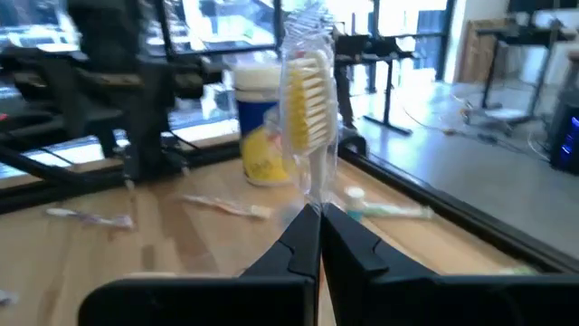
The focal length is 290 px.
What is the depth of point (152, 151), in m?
0.58
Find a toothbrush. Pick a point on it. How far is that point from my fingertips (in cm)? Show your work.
Where the fingertips would meet: pixel (323, 212), depth ≈ 10.9 cm
Toothbrush: pixel (310, 90), depth ≈ 10.2 cm
Forward = object depth - fingertip depth = 10.2 - 10.9 = -0.7 cm
Right of the fingertips ≈ -0.5 cm
Down from the fingertips ≈ -4.4 cm
Total distance = √(forward² + right² + down²) = √((-0.7)² + (-0.5)² + (-4.4)²) = 4.5 cm
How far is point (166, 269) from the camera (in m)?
0.37
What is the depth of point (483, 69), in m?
4.73
